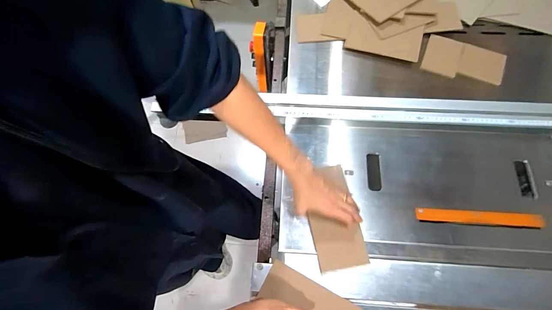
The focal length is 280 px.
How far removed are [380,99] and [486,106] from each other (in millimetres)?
242

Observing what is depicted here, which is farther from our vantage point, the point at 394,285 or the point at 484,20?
the point at 484,20

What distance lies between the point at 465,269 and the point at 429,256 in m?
0.068

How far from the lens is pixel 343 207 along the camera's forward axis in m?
0.532

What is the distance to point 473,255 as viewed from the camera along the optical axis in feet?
1.855

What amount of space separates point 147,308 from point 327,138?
0.478m

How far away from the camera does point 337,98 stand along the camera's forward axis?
0.663 meters

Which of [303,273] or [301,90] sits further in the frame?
[301,90]

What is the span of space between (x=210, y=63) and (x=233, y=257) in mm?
1087

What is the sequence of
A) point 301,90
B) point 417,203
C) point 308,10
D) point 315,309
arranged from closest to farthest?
point 315,309 → point 417,203 → point 301,90 → point 308,10

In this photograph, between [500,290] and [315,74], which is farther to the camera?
[315,74]

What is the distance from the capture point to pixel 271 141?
0.435 m

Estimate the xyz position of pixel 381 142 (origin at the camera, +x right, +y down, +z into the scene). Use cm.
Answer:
(24.8, -2.9, 65.7)

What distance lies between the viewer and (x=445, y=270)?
558 millimetres

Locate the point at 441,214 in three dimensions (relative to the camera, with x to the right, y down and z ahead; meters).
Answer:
(0.352, 0.126, 0.596)

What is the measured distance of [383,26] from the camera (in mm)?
746

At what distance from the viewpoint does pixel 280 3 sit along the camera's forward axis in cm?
90.0

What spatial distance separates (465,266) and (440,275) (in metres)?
0.055

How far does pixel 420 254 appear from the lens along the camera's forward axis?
1.877ft

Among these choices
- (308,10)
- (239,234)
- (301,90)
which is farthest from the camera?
(239,234)

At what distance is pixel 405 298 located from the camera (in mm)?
544

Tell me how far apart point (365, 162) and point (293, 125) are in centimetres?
18.8

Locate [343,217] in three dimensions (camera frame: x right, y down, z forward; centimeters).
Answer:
(12.8, 11.8, 53.1)
